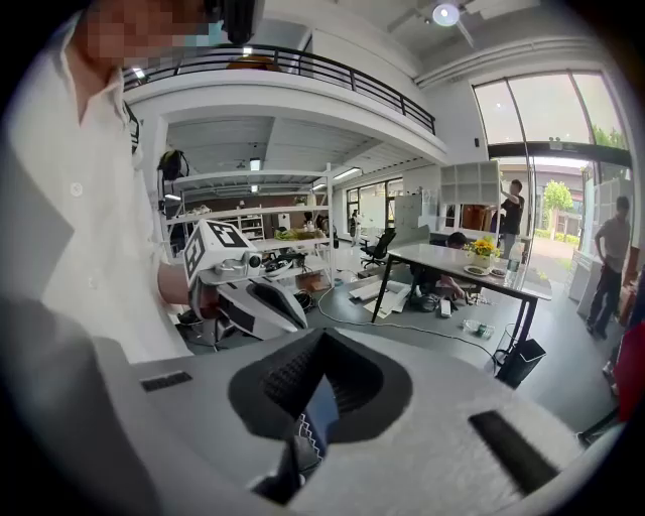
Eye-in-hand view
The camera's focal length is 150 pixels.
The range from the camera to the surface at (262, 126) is 2.1 m.
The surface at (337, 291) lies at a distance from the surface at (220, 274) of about 2.1 m.
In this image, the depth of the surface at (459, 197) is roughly 2.0 m.
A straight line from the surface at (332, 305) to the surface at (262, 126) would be 3.1 m long.
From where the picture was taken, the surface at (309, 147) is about 3.1 m away.
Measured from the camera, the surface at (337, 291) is 2.2 m away.
